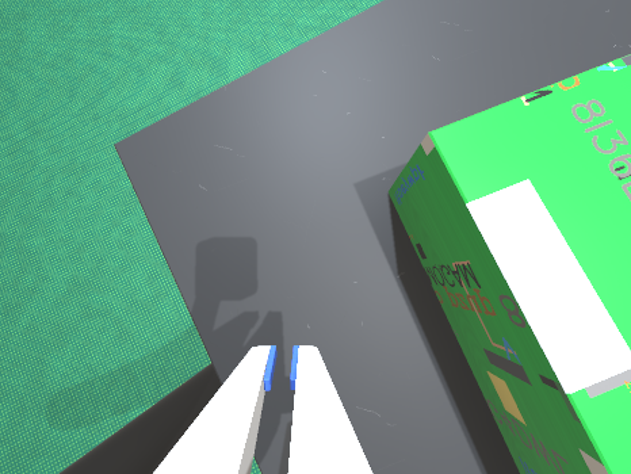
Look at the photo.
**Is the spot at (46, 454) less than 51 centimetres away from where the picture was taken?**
no

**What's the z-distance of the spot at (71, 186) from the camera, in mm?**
967 millimetres

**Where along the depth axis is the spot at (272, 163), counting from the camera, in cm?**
18.3 centimetres

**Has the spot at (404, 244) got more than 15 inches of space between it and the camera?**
no

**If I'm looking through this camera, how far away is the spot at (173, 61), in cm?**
102.9 centimetres

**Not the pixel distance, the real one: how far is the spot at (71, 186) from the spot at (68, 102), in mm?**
374 millimetres

